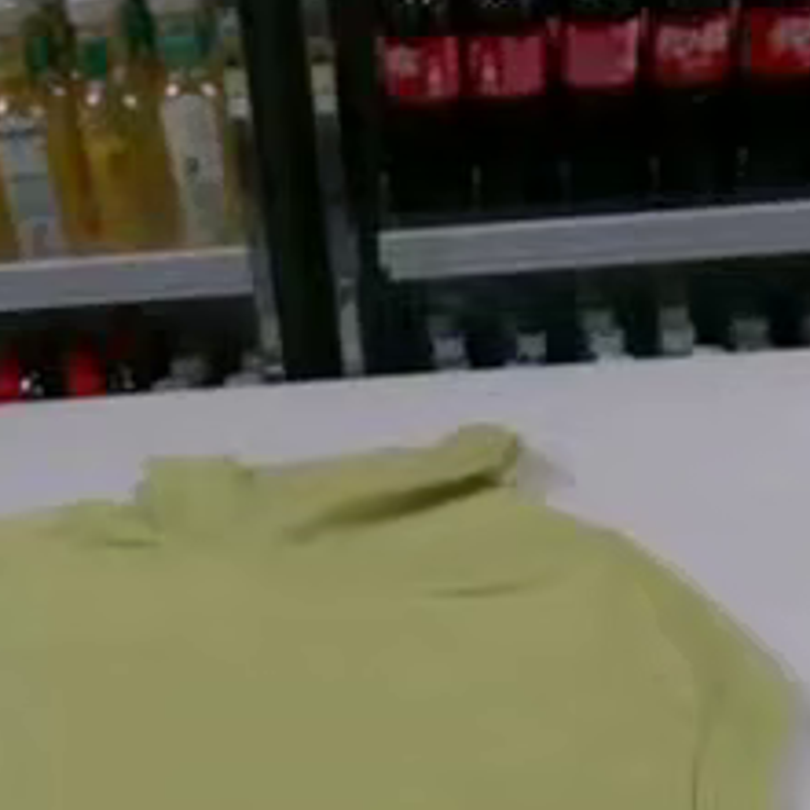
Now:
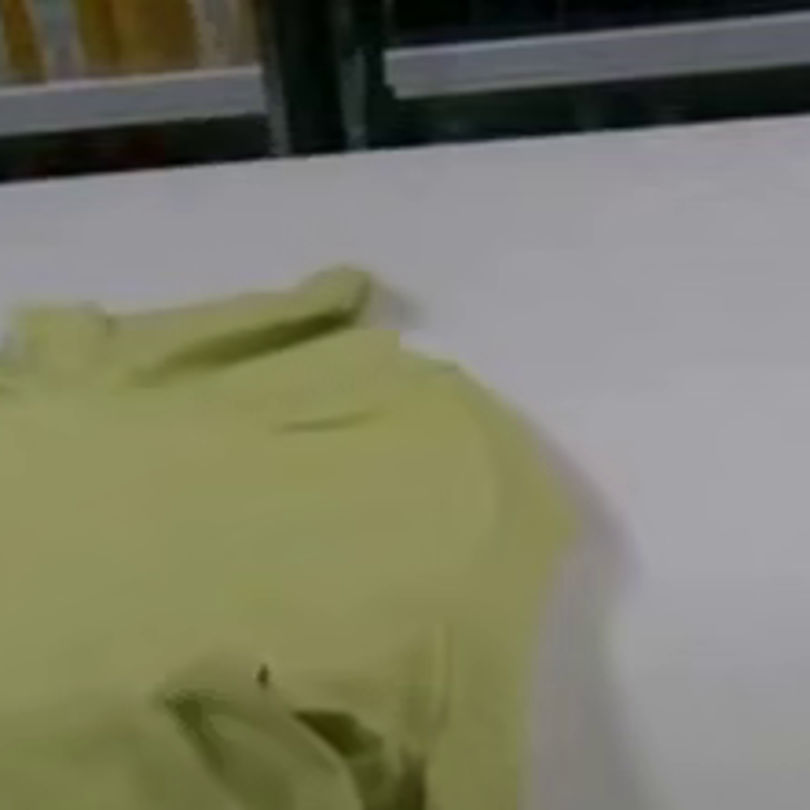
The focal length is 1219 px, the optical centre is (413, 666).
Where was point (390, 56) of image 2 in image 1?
[385, 238]
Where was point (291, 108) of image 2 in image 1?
[279, 287]
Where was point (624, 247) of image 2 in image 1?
[672, 515]
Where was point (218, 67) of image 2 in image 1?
[204, 247]
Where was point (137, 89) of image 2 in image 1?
[118, 269]
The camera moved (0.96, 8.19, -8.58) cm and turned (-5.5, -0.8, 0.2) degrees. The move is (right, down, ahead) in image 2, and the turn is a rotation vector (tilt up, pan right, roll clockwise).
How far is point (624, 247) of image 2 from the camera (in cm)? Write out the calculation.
In image 1: (672, 515)
Lens distortion: small
With the camera's turn undone = (672, 515) rotated by (5.5, 0.8, -0.2) degrees = (694, 393)
Disparity in y = 393 - 247 = 146 px
Pixels from centre = 393 - 666 = -273 px
Depth = (focal length * move down - pixels from centre * move ahead) / disparity = (1219 * 8.19 - (-273) * (-8.58)) / 146 = (9983.61 - 2342.34) / 146 = 7641.27 / 146 = 52.3 cm
